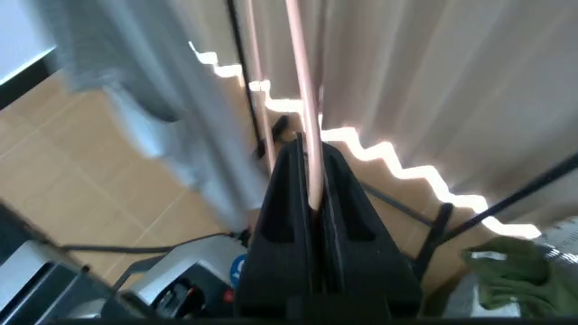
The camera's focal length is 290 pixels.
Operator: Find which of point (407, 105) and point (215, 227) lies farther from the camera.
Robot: point (215, 227)
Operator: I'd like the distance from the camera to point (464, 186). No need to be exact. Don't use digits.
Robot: one hundred fifteen centimetres
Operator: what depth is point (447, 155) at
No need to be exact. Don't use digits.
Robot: one hundred fourteen centimetres
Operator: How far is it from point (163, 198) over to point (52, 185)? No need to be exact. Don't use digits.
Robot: fifty-three centimetres
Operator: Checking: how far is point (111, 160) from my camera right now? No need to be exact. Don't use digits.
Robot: one hundred thirty-four centimetres
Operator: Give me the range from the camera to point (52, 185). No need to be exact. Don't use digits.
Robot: one hundred thirty-one centimetres
